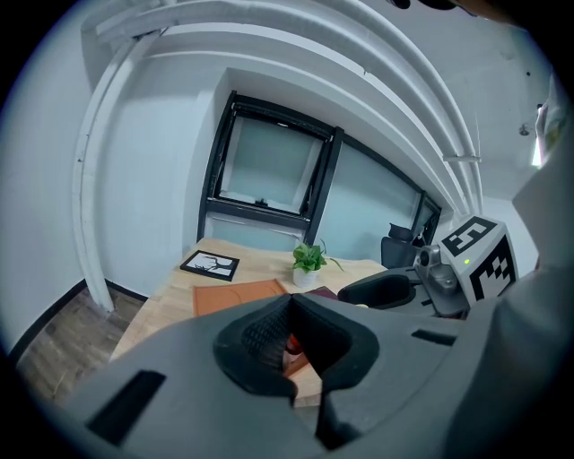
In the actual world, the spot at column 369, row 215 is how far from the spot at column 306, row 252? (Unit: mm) About 1241 mm
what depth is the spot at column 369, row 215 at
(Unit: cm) About 140.4 cm
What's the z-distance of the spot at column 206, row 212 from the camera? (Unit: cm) About 97.6 cm
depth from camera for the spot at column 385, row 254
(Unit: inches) About 45.6 in
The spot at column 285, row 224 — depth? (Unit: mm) About 1134 mm
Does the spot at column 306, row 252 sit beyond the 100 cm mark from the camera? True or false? False
